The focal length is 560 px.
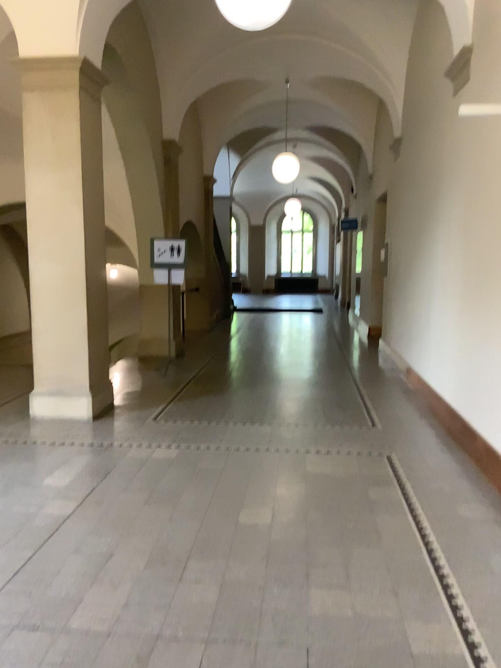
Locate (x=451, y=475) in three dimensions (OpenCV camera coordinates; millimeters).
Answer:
(1510, 1108, 4152)

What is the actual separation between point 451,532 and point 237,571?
133 centimetres

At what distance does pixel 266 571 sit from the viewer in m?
2.83

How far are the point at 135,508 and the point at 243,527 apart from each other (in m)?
0.73

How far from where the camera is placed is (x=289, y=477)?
162 inches

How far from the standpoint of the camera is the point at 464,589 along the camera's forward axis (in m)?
2.69

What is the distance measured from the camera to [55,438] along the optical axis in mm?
4906

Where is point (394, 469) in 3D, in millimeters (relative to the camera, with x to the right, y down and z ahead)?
(1117, 1105, 4289)

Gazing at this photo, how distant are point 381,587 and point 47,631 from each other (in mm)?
1538

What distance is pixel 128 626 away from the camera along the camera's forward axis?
2.38 m

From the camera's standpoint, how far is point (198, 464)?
14.4 ft

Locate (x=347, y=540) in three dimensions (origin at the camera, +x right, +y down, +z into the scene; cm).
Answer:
(56, 122, 318)

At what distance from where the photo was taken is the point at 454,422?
463cm

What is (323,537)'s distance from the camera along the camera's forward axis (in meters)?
3.20

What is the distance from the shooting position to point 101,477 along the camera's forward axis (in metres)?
4.08
